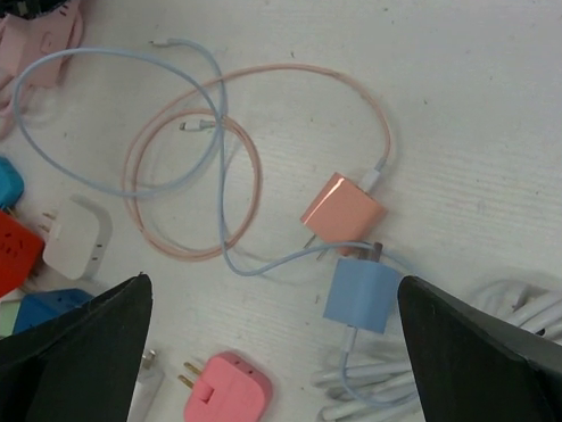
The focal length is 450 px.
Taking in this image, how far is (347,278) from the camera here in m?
0.285

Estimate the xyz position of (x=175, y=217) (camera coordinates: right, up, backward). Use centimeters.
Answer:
(-8.8, -0.6, -37.5)

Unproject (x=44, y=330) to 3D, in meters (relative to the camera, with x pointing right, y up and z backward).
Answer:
(-0.052, -0.026, -0.095)

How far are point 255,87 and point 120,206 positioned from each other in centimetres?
15.9

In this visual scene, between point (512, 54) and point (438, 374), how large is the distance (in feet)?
0.832

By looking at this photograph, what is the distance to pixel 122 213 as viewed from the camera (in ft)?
1.297

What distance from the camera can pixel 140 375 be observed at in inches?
13.76

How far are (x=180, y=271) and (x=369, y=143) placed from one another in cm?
18.2

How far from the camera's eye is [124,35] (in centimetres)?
40.7

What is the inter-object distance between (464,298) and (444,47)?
16.9 centimetres

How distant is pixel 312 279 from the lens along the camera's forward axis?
1.078 ft

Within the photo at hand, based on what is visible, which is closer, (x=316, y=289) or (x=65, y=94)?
(x=316, y=289)

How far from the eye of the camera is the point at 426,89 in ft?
1.014

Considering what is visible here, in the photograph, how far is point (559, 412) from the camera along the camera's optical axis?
0.064 m

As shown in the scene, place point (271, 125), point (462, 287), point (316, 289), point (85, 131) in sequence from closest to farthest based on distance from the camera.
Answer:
point (462, 287) < point (316, 289) < point (271, 125) < point (85, 131)

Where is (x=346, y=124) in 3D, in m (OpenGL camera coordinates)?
(0.047, 0.062, -0.327)

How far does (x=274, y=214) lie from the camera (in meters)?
0.343

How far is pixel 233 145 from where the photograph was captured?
36.0 cm

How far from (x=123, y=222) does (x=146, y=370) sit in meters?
0.129

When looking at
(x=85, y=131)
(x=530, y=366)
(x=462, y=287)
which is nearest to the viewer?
(x=530, y=366)

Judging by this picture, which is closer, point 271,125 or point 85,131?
point 271,125

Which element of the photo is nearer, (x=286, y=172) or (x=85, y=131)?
(x=286, y=172)
